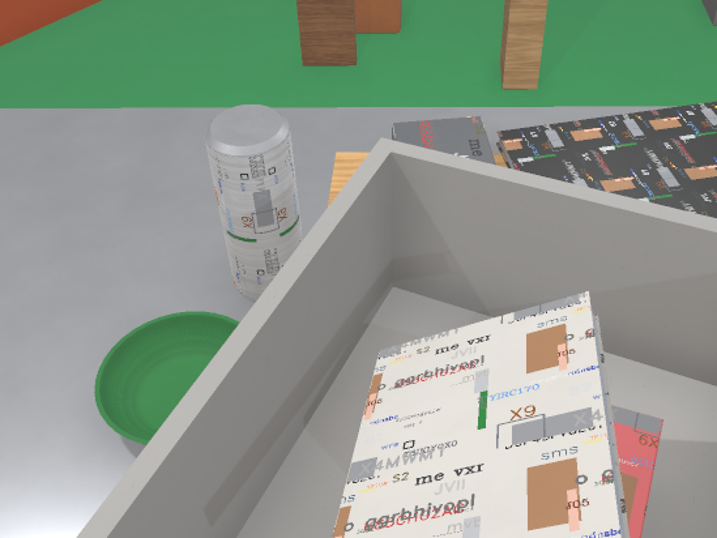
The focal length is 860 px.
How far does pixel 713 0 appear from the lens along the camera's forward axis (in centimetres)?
251.9

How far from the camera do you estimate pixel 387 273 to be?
586 mm

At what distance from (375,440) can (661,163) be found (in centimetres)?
38.9

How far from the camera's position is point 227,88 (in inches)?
94.61

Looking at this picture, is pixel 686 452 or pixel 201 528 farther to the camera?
pixel 686 452

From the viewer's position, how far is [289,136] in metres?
0.529

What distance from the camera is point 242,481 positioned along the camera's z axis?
1.498ft

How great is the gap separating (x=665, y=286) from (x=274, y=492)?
0.254 metres

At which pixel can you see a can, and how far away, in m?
(255, 192), 0.532 m

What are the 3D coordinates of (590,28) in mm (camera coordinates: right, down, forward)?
(684, -710, 2551)

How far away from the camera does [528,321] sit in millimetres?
444

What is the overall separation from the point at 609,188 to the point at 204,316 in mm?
321

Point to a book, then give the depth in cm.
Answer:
(485, 468), 36.0 cm

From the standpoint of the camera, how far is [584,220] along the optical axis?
19.45 inches

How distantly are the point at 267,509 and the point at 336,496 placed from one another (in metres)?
0.040

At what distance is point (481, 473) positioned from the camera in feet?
1.174

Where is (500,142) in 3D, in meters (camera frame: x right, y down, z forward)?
(0.119, -0.105, 0.719)
